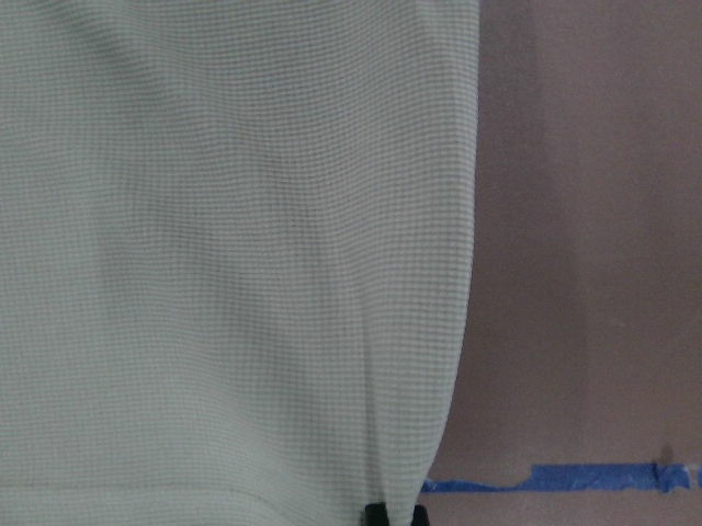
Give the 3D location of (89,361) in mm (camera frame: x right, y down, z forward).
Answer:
(-96, 37, 185)

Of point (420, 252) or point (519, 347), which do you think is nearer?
point (420, 252)

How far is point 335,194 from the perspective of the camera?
0.179 metres

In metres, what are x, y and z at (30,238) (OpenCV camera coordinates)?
(-0.117, -0.008, 0.183)

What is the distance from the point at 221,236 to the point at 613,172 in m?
0.140

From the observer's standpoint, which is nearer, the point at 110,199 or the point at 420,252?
the point at 420,252

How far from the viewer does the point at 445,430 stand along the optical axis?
183 millimetres

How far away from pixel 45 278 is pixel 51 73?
74 mm

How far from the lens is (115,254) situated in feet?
0.601

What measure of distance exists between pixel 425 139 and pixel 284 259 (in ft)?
0.207

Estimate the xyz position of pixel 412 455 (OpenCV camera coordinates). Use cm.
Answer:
(1.8, 5.9, 15.3)

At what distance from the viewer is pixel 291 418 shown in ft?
0.569

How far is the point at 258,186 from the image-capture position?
7.12 inches

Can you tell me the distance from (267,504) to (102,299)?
0.308 feet

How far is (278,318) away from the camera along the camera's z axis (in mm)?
178

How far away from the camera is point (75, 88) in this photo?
18.2cm

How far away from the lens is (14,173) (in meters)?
0.182

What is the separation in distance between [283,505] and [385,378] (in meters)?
0.060

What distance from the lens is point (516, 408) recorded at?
7.16 inches

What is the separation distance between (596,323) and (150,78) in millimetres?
180
